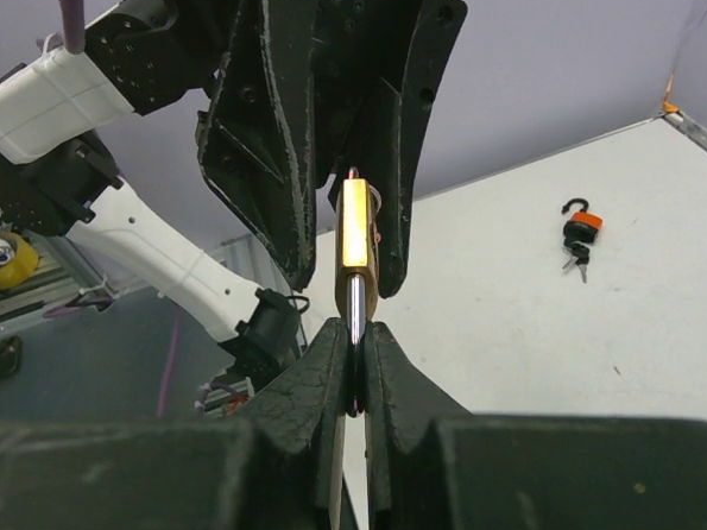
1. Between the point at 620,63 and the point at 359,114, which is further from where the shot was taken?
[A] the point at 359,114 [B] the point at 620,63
[B] the point at 620,63
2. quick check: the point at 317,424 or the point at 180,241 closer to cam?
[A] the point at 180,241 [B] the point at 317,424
[B] the point at 317,424
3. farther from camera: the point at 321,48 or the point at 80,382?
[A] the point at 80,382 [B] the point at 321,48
[A] the point at 80,382
